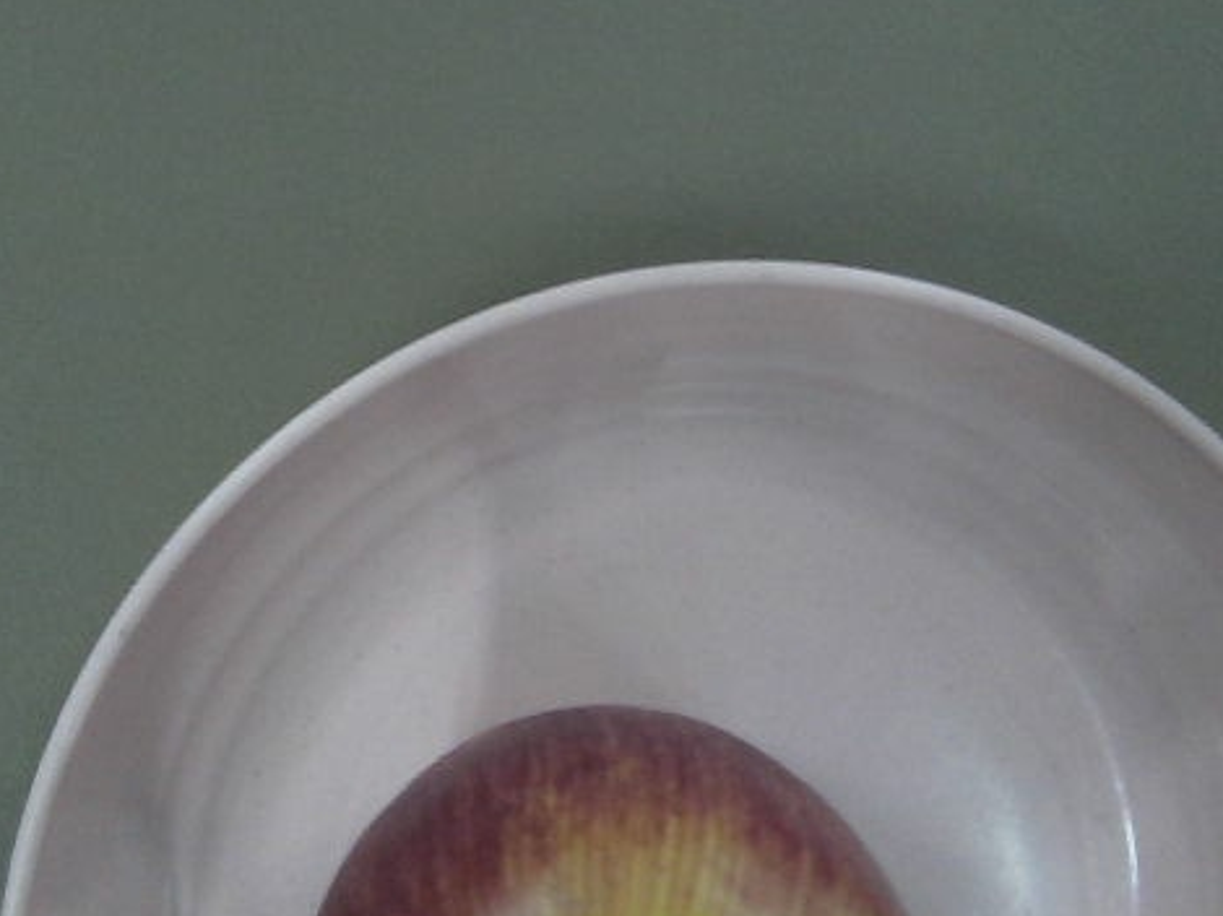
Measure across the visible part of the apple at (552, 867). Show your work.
Actual size: about 6.1 cm
Endpoints: (342, 867), (878, 867)
Size in pixels = 878 - 342 = 536 px
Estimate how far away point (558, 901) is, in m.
0.123
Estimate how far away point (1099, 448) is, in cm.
17.4
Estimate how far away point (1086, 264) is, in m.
0.195
